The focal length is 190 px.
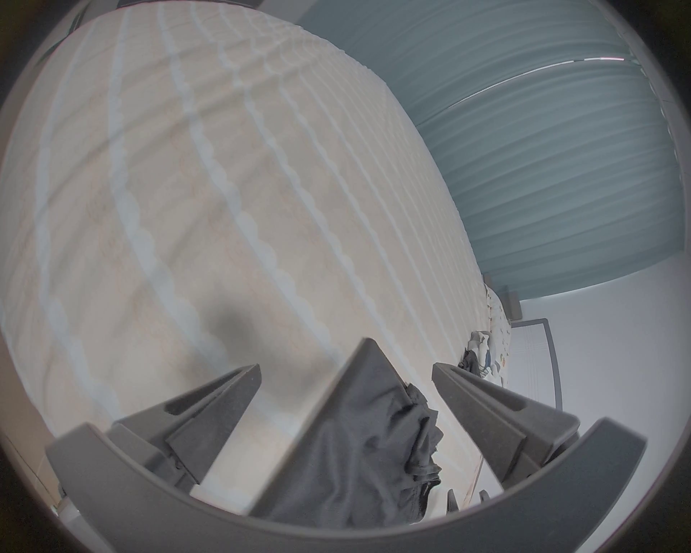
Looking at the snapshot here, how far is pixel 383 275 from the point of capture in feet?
0.85

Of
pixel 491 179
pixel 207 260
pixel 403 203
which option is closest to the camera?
pixel 207 260

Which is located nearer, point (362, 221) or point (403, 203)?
point (362, 221)

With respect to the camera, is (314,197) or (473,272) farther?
(473,272)

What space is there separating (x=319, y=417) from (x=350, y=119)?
474mm

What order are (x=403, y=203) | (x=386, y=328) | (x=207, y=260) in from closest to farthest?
(x=207, y=260)
(x=386, y=328)
(x=403, y=203)

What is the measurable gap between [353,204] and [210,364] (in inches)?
9.36

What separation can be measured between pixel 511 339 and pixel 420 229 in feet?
4.57

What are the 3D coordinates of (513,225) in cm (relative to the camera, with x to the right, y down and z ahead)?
(128.7, -39.3, 109.6)

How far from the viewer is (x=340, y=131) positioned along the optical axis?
27.0cm

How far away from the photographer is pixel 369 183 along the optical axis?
29.1cm

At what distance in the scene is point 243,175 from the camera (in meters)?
0.14

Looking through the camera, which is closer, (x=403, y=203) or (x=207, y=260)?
(x=207, y=260)

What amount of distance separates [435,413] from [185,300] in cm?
39.8

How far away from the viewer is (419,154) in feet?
2.15

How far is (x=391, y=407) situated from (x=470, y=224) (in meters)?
1.55

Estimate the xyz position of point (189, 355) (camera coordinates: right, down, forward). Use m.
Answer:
(-0.098, 0.050, 0.091)

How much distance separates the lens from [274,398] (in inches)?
4.84

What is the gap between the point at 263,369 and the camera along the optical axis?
0.12 metres

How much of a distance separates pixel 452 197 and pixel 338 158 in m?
1.38

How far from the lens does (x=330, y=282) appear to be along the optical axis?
19.0 cm

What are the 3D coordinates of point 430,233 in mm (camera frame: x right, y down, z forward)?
(227, -116, 462)

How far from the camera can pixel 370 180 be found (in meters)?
0.29
